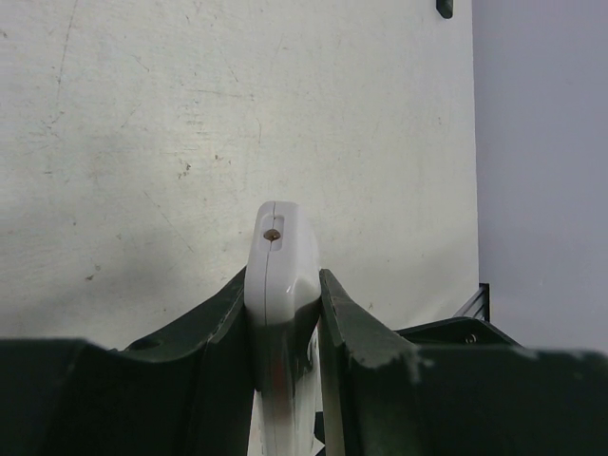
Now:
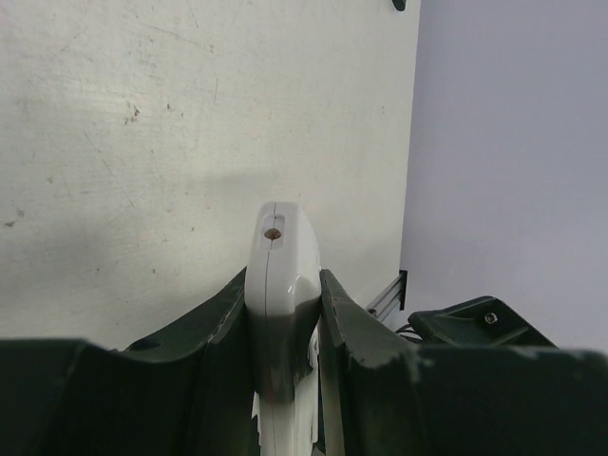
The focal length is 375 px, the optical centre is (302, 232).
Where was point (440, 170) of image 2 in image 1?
[514, 173]
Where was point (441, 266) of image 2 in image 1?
[527, 276]
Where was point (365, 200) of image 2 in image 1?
[429, 215]
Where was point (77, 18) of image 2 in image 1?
[132, 98]
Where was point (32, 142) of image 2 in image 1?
[103, 207]
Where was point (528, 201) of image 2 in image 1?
out of view
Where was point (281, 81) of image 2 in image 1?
[324, 113]
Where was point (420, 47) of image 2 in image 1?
[477, 48]
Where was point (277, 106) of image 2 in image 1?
[323, 138]
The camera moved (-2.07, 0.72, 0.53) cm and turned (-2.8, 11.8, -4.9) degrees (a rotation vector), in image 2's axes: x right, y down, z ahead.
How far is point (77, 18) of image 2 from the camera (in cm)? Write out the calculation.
In image 1: (132, 98)
Lens distortion: small
Without the rotation = (132, 98) rotated by (2.8, -11.8, 4.9) degrees = (38, 38)
Shift in x = 38 - 77 = -39 px
Pixels from centre = 38 - 302 = -264 px
Depth = (focal length * move right - pixels from centre * move ahead) / shift = (375 * (-2.07) - (-264) * 0.53) / (-39) = (-776.25 - (-139.92)) / (-39) = -636.33 / (-39) = 16.3 cm
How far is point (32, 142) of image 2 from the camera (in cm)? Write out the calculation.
In image 1: (103, 207)
Lens distortion: small
Without the rotation = (103, 207) rotated by (2.8, -11.8, 4.9) degrees = (-7, 160)
Shift in x = -7 - 32 = -39 px
Pixels from centre = -7 - 302 = -309 px
Depth = (focal length * move right - pixels from centre * move ahead) / shift = (375 * (-2.07) - (-309) * 0.53) / (-39) = (-776.25 - (-163.77)) / (-39) = -612.48 / (-39) = 15.7 cm
